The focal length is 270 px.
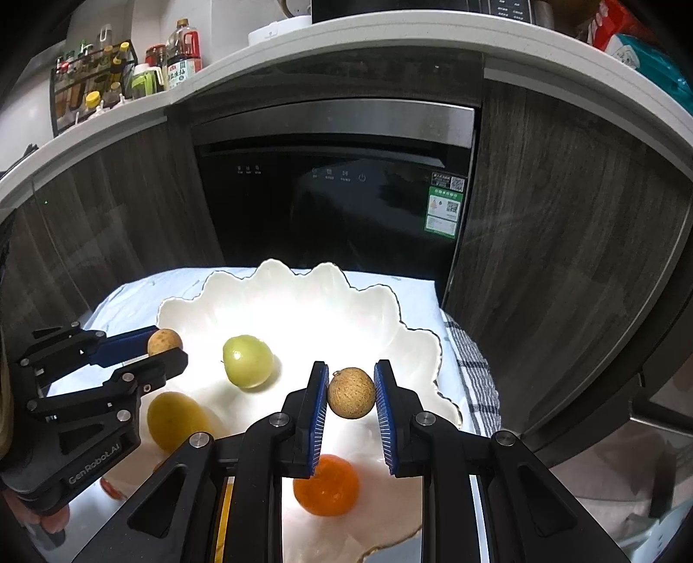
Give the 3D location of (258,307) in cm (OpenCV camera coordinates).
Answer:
(-9.4, 1.0, 26.2)

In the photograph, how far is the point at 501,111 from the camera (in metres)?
0.202

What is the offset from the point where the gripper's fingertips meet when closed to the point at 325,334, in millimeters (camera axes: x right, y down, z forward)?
(-25, -2, 122)

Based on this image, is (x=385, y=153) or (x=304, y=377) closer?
(x=304, y=377)

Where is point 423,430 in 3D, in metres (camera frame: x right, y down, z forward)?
(0.021, 0.039, 0.069)

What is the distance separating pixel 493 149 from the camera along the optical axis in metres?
0.236

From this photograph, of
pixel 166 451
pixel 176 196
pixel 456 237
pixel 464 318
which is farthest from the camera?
pixel 176 196

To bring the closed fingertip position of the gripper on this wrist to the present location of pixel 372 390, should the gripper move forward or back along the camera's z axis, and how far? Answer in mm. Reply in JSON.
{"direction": "back", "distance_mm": 21}

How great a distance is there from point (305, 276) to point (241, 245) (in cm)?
43.2

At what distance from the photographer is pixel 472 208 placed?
0.972 ft

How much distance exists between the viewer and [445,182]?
293 mm

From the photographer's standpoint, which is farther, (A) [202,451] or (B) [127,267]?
(B) [127,267]

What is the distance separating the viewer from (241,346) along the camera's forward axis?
0.206m

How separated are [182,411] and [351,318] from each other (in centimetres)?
16.4

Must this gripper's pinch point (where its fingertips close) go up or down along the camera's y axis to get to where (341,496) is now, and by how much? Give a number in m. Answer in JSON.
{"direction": "down", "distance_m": 0.085}

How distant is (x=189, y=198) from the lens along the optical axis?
0.565 meters

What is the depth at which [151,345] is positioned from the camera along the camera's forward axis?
0.131 meters

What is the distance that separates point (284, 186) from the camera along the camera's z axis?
1.402ft

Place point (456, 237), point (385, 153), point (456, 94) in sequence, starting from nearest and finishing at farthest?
point (456, 94), point (385, 153), point (456, 237)

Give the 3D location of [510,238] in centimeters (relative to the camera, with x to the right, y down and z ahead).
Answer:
(20.4, -7.6, 29.0)

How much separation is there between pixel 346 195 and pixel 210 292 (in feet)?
0.796

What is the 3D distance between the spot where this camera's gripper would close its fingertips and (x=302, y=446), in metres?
0.064

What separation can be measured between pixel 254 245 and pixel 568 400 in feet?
2.520

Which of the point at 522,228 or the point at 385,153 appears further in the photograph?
the point at 385,153

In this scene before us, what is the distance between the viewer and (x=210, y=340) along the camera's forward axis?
0.247 metres

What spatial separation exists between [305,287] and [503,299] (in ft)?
0.934

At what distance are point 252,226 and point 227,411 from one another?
0.437 meters
